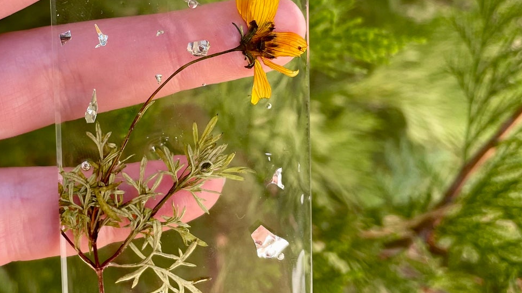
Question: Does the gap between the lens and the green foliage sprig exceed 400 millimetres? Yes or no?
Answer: No

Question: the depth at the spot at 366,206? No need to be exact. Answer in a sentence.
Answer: The spot at 366,206 is at a depth of 199 millimetres.

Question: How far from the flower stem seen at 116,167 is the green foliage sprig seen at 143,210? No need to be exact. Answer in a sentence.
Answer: The estimated distance from the flower stem seen at 116,167 to the green foliage sprig seen at 143,210 is 8 millimetres.

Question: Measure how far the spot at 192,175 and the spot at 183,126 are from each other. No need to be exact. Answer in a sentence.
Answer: The distance separating the spot at 192,175 and the spot at 183,126 is roughly 8 millimetres.

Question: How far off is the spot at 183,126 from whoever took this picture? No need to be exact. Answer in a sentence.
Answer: The z-distance from the camera to the spot at 183,126 is 167 millimetres.

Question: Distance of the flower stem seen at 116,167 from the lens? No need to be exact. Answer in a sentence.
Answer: From the look of it, the flower stem seen at 116,167 is 163 millimetres from the camera.

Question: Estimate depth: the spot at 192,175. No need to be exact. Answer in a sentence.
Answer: Seen from the camera, the spot at 192,175 lies at a depth of 163 millimetres.

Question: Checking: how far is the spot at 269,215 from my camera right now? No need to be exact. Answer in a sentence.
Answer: Along the camera's viewing axis, the spot at 269,215 is 168 millimetres out.

